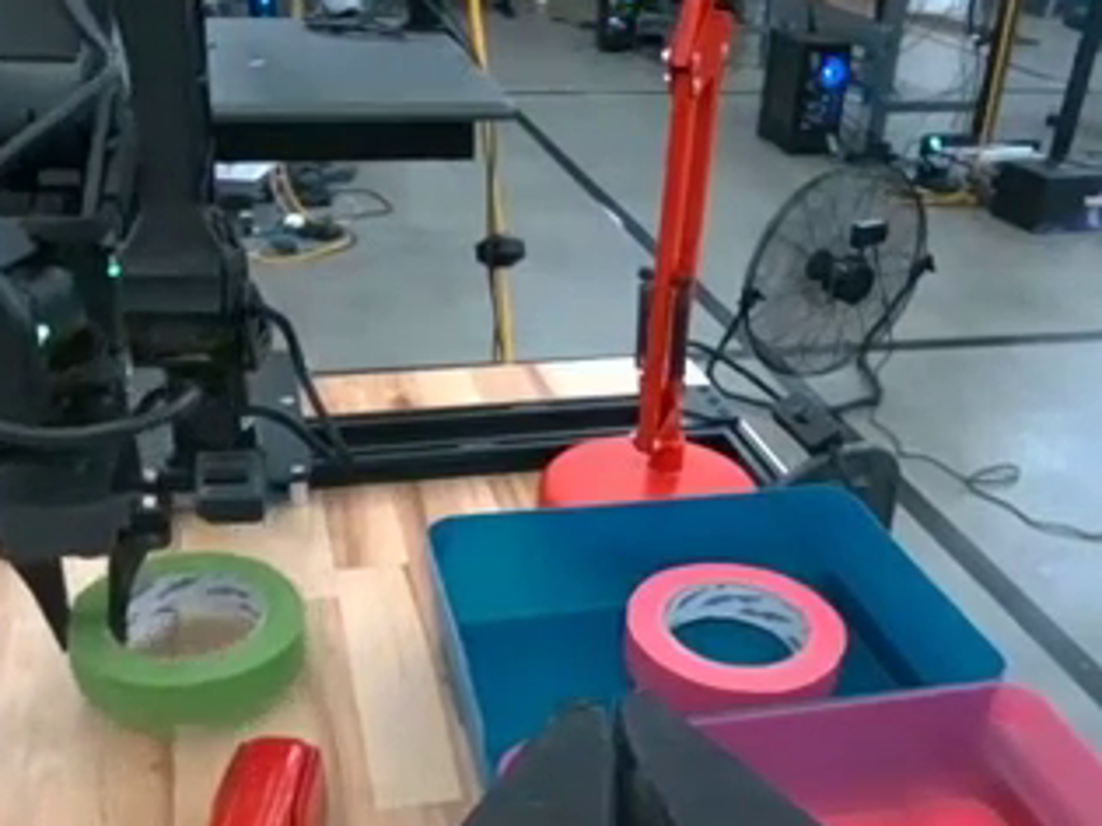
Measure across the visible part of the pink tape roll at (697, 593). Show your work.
Physical span ≈ 11.7 cm
Edge pixels: (627, 638), (844, 638)
Apparent span = 844 − 627 = 217 px
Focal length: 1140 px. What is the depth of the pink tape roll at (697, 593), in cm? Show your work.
Distance from the camera = focal length × physical span / apparent span = 1140 × 11.7 / 217 = 61.5 cm
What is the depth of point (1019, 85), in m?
4.97
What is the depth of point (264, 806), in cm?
46.0
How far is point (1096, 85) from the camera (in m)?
5.34
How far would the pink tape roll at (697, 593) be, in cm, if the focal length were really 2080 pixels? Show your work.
Distance from the camera = focal length × physical span / apparent span = 2080 × 11.7 / 217 = 112.1 cm
